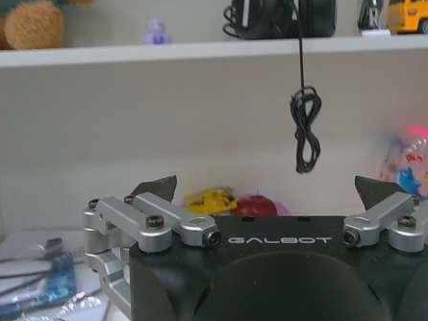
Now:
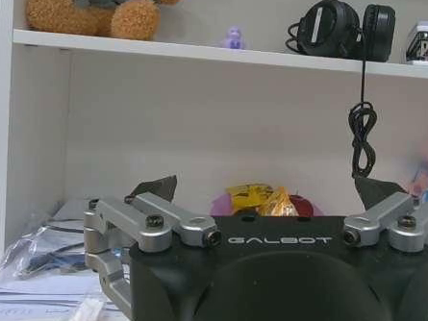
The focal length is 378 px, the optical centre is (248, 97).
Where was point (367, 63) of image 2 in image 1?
[307, 42]
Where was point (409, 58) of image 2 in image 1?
[361, 28]
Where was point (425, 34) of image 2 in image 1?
[373, 0]
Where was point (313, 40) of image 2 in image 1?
[244, 23]
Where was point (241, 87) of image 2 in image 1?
[185, 85]
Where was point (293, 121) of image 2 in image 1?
[248, 114]
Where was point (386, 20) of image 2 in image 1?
out of view
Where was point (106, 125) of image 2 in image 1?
[39, 146]
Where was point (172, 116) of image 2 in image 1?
[112, 127]
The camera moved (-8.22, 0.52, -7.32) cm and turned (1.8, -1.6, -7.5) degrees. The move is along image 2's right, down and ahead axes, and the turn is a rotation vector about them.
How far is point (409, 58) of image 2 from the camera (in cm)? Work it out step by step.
Same point in image 1: (361, 28)
Lens distortion: small
Without the rotation = (361, 28) rotated by (-1.8, 1.6, 7.5) degrees = (379, 56)
Parallax in x = 379 - 409 = -30 px
Pixels from centre = 379 - 248 = 131 px
Depth = (focal length * move right - pixels from centre * move ahead) / parallax = (378 * (-8.22) - 131 * (-7.32)) / (-30) = (-3107.16 - (-958.92)) / (-30) = -2148.24 / (-30) = 71.6 cm
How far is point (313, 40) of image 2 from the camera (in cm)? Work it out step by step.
Same point in image 1: (244, 23)
Lens distortion: small
Without the rotation = (244, 23) rotated by (-1.8, 1.6, 7.5) degrees = (263, 36)
Parallax in x = 263 - 313 = -50 px
Pixels from centre = 263 - 248 = 15 px
Depth = (focal length * move right - pixels from centre * move ahead) / parallax = (378 * (-8.22) - 15 * (-7.32)) / (-50) = (-3107.16 - (-109.8)) / (-50) = -2997.36 / (-50) = 59.9 cm
